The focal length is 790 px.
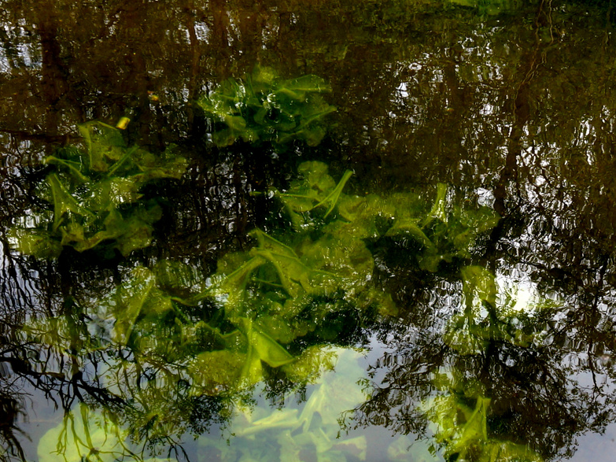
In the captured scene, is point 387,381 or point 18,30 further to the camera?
point 18,30

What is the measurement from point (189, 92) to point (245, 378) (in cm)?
131

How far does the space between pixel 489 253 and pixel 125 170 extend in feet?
3.93

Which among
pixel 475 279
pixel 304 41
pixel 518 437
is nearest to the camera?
pixel 518 437

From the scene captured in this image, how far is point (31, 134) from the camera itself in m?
2.77

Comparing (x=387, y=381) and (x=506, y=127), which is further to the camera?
(x=506, y=127)

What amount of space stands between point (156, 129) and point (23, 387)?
1088mm

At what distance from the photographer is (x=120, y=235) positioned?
7.83 feet

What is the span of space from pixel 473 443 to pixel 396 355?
1.04ft

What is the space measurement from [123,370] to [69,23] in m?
1.80

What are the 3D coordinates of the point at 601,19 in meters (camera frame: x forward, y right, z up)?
(3.36, 1.27, 0.92)

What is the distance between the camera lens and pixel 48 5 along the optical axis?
3376mm

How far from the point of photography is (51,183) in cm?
253

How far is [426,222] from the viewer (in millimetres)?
2453

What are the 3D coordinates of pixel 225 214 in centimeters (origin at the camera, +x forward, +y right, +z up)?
(249, -26, 5)

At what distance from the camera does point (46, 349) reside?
6.87 feet

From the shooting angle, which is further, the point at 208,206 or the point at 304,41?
the point at 304,41

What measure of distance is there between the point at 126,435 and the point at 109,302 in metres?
0.44

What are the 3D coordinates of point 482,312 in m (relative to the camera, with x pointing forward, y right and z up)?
(2.21, 0.50, -0.23)

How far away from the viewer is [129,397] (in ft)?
6.52

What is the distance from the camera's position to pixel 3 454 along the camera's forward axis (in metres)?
1.89

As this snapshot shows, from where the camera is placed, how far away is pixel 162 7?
3377mm

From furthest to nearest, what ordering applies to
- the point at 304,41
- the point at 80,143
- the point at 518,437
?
the point at 304,41 → the point at 80,143 → the point at 518,437
